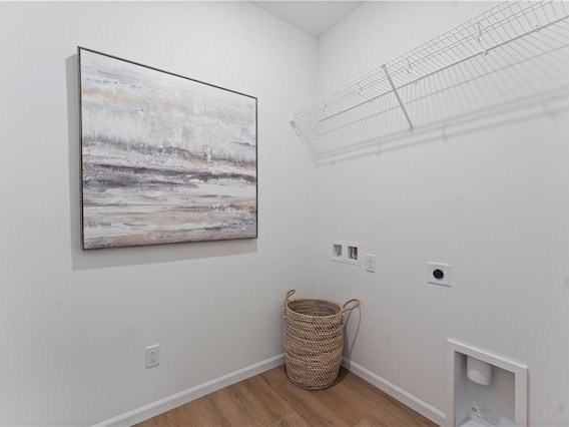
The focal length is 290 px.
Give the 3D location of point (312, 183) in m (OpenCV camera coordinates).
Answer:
(0.21, -0.23, 2.24)

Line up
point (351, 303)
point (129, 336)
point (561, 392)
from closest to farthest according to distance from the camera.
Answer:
point (561, 392)
point (129, 336)
point (351, 303)

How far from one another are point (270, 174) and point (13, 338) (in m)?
1.52

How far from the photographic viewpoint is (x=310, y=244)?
7.34 ft

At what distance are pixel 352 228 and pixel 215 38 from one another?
146cm

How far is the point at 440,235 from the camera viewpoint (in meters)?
1.50

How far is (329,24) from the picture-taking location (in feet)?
6.93

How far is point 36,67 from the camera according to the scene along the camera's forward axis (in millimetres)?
1263

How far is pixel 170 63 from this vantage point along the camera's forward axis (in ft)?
5.26

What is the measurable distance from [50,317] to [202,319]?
2.35 ft

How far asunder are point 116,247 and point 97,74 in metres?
0.81

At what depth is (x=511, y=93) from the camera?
1.25 m

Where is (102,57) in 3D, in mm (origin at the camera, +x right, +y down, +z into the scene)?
(-849, -728, 1374)

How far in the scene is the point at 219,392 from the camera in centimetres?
176

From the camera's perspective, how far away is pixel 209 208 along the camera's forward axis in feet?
5.60

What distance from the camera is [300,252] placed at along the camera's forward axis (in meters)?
2.18

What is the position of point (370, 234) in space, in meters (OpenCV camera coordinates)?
(0.55, 0.13, 1.85)

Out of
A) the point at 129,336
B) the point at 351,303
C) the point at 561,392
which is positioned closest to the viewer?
the point at 561,392

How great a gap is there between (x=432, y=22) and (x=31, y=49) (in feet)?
6.25

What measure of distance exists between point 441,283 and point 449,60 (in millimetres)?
1141

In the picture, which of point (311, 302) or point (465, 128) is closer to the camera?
point (465, 128)

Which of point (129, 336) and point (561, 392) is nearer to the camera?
point (561, 392)

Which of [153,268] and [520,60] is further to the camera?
[153,268]
